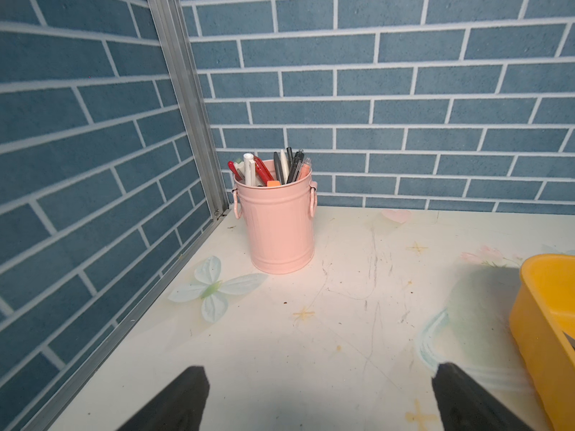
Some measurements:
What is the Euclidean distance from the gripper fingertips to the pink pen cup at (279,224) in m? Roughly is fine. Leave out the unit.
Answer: 0.21
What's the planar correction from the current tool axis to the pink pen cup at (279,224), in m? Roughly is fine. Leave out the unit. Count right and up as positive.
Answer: -0.05, -0.04
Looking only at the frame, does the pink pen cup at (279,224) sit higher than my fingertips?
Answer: yes
